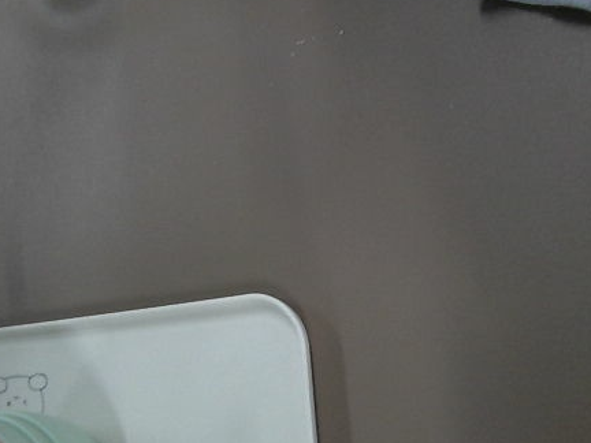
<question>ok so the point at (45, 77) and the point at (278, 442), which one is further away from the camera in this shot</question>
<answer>Measured from the camera, the farther of the point at (45, 77) and the point at (278, 442) is the point at (45, 77).</answer>
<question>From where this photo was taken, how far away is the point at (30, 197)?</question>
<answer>The camera is separated from the point at (30, 197) by 493 mm.</answer>
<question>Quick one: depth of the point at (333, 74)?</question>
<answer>The point at (333, 74) sits 381 mm from the camera.</answer>
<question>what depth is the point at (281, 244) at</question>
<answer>In this image, the depth of the point at (281, 244) is roughly 385 mm.</answer>
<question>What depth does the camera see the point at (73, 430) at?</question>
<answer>The z-distance from the camera to the point at (73, 430) is 400 mm.</answer>
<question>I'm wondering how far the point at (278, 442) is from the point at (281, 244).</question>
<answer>The segment joining the point at (281, 244) and the point at (278, 442) has a length of 118 mm.</answer>
